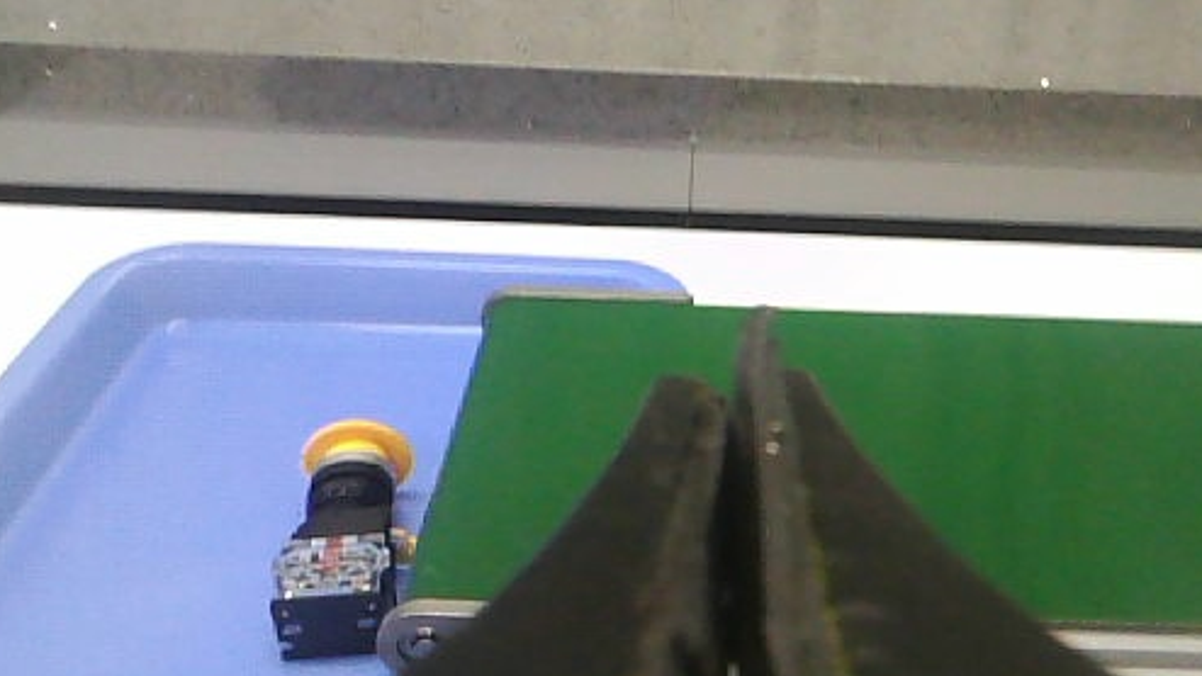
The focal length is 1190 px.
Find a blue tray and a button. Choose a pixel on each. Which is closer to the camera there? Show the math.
Blue tray: at (120, 453), depth ~ 46.3 cm
Button: at (344, 531), depth ~ 39.9 cm
Compare the depths: 39.9 < 46.3
Closer: button
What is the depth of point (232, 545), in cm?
42.7
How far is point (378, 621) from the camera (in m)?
0.39
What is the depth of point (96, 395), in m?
0.49
